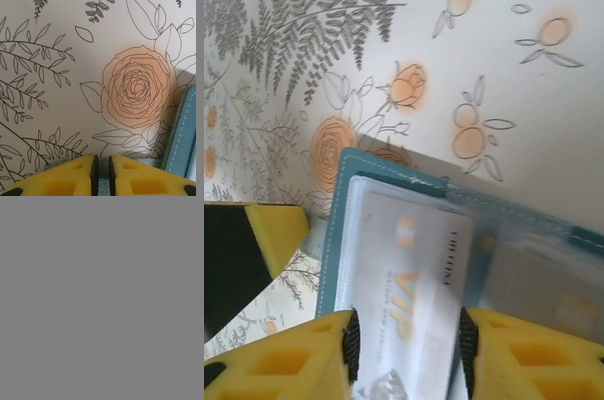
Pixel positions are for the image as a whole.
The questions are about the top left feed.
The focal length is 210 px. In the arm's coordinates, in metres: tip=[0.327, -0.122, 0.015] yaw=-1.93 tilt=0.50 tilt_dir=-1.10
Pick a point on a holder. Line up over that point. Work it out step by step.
Holder: at (183, 131)
Spot straight below the gripper: (101, 162)
Gap right in the image ≈ 0.038 m
Gap up in the image ≈ 0.013 m
Image right, in the arm's axes = (cos(yaw), sin(yaw)) = (cos(-1.93), sin(-1.93)) = (-0.352, -0.936)
Image up, in the arm's axes = (-sin(yaw), cos(yaw)) = (0.936, -0.352)
Move = gap right · image right + gap up · image up = 0.038 · (-0.352, -0.936) + 0.013 · (0.936, -0.352) = (-0.001, -0.040) m
New position = tip + move = (0.327, -0.122) + (-0.001, -0.040) = (0.326, -0.162) m
Distance to move = √((-0.001)² + (-0.040)²) = 0.040 m
Lined up to begin with (within 0.02 m)? 0.040 ≥ 0.02, so no
